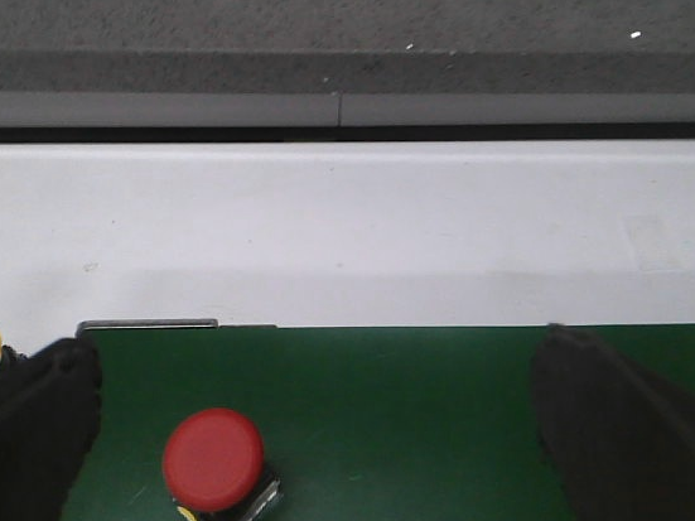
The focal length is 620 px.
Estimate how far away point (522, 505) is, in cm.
29.3
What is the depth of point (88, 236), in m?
0.46
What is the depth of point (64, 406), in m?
0.09
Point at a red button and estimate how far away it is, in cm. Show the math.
Location: (215, 449)
Endpoints: (169, 438), (256, 481)
Span in the image = sqrt((256 - 169)^2 + (481 - 438)^2) = 97 px
Actual span: about 3.9 cm
Distance from the camera = focal length * actual span / span in the image = 620 * 3.9 / 97 = 24.9 cm
